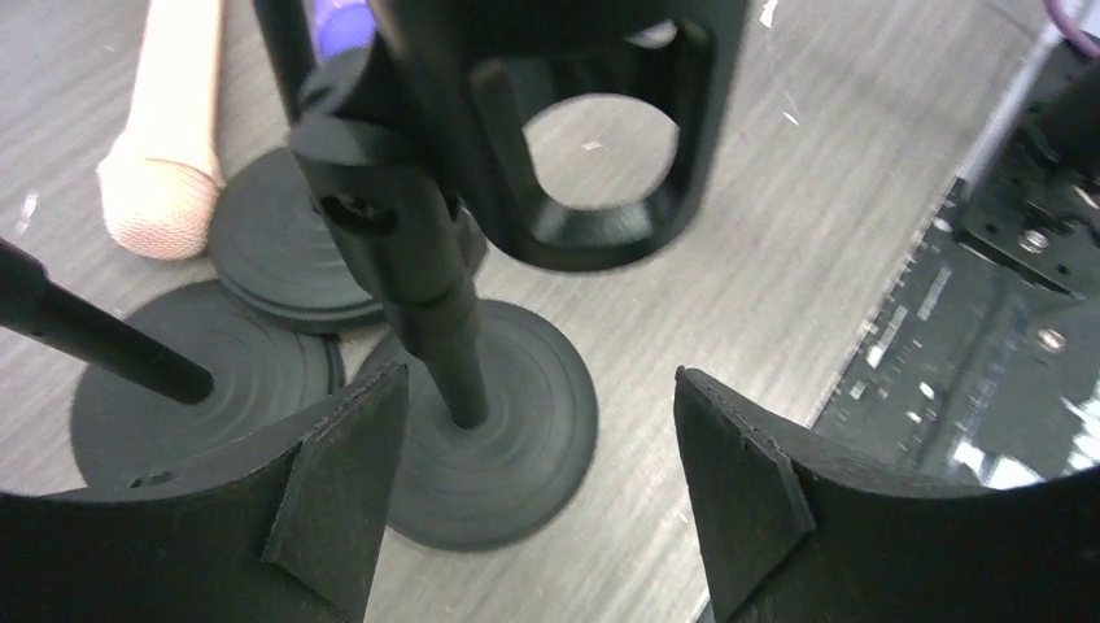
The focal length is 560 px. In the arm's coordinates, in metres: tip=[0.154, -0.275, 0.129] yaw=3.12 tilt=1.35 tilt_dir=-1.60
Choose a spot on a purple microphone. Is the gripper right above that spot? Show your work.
Purple microphone: at (337, 29)
Where the gripper would land: (533, 462)
Error right in the image ≈ -0.106 m
Error up in the image ≈ 0.209 m
Image right, in the arm's axes = (cos(yaw), sin(yaw)) = (cos(3.12), sin(3.12)) = (-1.000, 0.022)
Image up, in the arm's axes = (-sin(yaw), cos(yaw)) = (-0.022, -1.000)
Move = error right * image right + error up * image up = -0.106 * (-1.000, 0.022) + 0.209 * (-0.022, -1.000) = (0.101, -0.211) m
New position = tip + move = (0.154, -0.275) + (0.101, -0.211) = (0.255, -0.486) m
Distance to move = sqrt(0.101^2 + (-0.211)^2) = 0.234 m
Lined up (within 0.02 m)? 0.234 >= 0.02, so no
